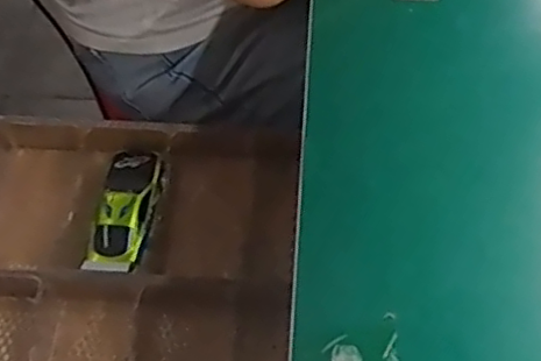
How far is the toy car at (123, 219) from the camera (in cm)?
63.2
